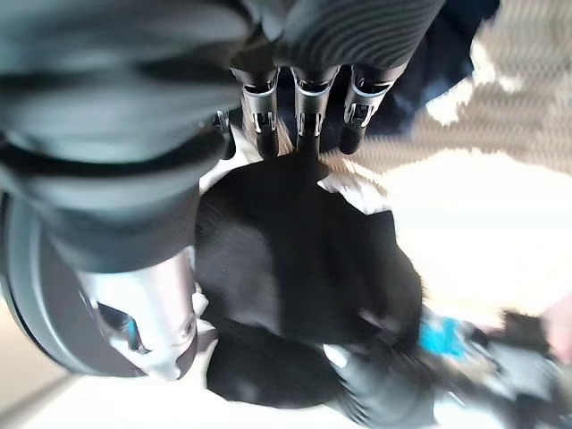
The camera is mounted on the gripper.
Checking: how far is pixel x=564, y=193 from pixel x=501, y=343?
a: 130 millimeters
b: 220 millimeters
b
distance from camera to pixel x=548, y=172?
a: 102 millimeters
b: 294 millimeters
c: 174 millimeters
b
Between pixel x=564, y=193 and pixel x=465, y=248, what's closest to the camera?
a: pixel x=564, y=193
b: pixel x=465, y=248
a
Quick one: pixel x=424, y=148 or pixel x=494, y=69, which is farther out from the camera?
a: pixel x=424, y=148
b: pixel x=494, y=69
a
